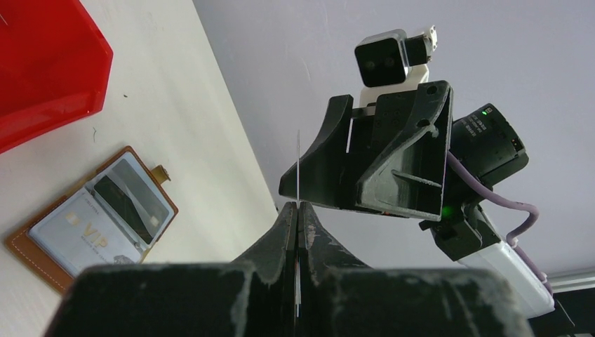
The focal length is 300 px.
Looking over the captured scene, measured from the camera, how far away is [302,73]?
2.264 ft

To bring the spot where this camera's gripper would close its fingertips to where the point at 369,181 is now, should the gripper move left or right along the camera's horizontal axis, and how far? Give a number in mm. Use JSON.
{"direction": "right", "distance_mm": 38}

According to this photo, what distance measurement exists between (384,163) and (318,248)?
0.102m

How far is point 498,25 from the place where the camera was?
0.580 meters

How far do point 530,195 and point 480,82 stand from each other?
27.8 centimetres

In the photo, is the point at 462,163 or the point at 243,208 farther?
the point at 243,208

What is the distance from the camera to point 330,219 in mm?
797

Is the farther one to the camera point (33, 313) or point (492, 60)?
point (492, 60)

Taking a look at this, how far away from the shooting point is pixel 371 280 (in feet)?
0.105

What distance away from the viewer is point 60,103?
0.820 feet

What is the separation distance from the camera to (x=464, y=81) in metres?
0.625

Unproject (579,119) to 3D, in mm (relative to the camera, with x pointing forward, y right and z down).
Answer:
(599, 553, -99)

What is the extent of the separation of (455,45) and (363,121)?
1.540 ft

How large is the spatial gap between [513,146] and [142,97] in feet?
1.412

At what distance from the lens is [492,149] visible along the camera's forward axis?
26.9cm

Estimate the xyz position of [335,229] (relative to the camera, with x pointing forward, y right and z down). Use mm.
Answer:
(803, 88, 160)

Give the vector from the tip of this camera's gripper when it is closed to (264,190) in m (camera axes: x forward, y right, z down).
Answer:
(0.529, -0.084, 0.029)

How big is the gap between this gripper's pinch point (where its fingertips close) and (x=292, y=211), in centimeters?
2.4

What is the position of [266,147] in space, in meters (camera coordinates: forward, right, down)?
(0.764, -0.089, -0.056)

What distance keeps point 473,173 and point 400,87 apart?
106 mm

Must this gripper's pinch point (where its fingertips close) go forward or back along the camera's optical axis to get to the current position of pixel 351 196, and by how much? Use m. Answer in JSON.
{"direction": "forward", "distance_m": 0.105}

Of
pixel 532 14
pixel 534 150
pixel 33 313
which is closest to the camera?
pixel 33 313

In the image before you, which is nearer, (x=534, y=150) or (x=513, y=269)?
(x=513, y=269)

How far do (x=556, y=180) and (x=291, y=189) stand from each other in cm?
70.5

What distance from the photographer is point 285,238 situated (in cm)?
9.5

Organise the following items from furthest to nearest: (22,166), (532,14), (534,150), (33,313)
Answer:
1. (534,150)
2. (532,14)
3. (22,166)
4. (33,313)

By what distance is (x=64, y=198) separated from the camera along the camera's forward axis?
0.266 m
